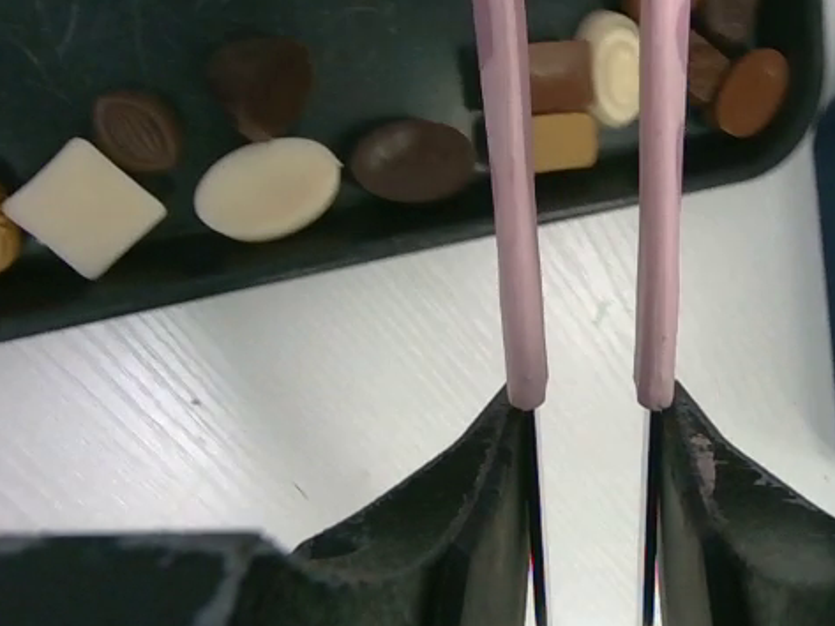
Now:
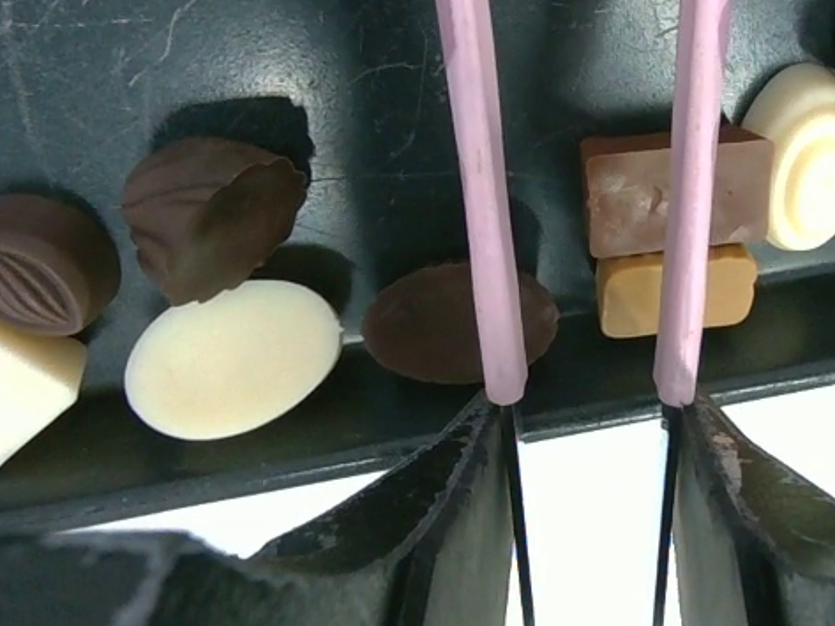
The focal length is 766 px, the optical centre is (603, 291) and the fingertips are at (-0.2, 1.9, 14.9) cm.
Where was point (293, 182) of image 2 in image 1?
[307, 71]
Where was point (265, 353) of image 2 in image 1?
[292, 184]
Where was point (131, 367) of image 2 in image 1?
[201, 194]
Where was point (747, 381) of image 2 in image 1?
[601, 202]
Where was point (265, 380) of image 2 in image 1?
[291, 202]
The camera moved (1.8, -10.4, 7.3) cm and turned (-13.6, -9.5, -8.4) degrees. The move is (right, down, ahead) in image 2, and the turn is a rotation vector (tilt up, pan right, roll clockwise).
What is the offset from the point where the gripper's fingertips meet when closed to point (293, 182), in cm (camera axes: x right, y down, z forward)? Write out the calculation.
In image 1: (307, 71)
Lens distortion: small
With the camera's turn undone = (307, 71) rotated by (13.6, 9.5, 8.4) degrees = (472, -164)
Shift in y = -164 - 182 = -346 px
Pixels from centre = -164 - 291 = -455 px
Depth = (focal length · move down - pixels from centre · move ahead) / shift = (766 · (-10.4) - (-455) · 7.3) / (-346) = (-7966.4 - (-3321.5)) / (-346) = -4644.9 / (-346) = 13.4 cm
Right of the camera = (x - centre x) · depth / focal length = (293 - 603) · 13.4 / 766 = -5.4 cm
Down from the camera = (y - centre y) · depth / focal length = (182 - 291) · 13.4 / 766 = -1.9 cm
From the fingertips = (right, down, depth) - fingertips = (-5.4, -1.9, 13.4) - (-0.2, 1.9, 14.9) = (-5.2, -3.8, -1.5) cm
Would closing now pinch that exact spot? no
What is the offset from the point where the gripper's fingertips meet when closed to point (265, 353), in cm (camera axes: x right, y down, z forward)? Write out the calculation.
In image 1: (292, 184)
Lens distortion: small
With the camera's turn undone = (292, 184) rotated by (13.6, 9.5, 8.4) degrees = (448, -38)
Shift in y = -38 - 353 = -391 px
Pixels from centre = -38 - 291 = -329 px
Depth = (focal length · move down - pixels from centre · move ahead) / shift = (766 · (-10.4) - (-329) · 7.3) / (-391) = (-7966.4 - (-2401.7)) / (-391) = -5564.7 / (-391) = 14.2 cm
Right of the camera = (x - centre x) · depth / focal length = (265 - 603) · 14.2 / 766 = -6.3 cm
Down from the camera = (y - centre y) · depth / focal length = (353 - 291) · 14.2 / 766 = 1.1 cm
From the fingertips = (right, down, depth) - fingertips = (-6.3, 1.1, 14.2) - (-0.2, 1.9, 14.9) = (-6.1, -0.8, -0.7) cm
Would closing now pinch that exact spot? no
